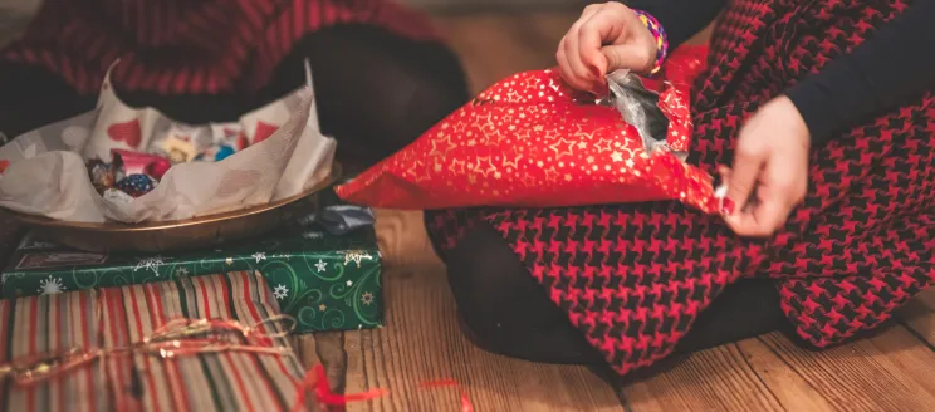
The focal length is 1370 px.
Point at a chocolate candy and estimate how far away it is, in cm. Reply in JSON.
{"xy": [141, 163], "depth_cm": 147.6}
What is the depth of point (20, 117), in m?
1.703
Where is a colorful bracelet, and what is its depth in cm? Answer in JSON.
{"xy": [657, 35], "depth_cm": 140.9}
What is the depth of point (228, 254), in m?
1.396
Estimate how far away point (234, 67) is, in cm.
183.0
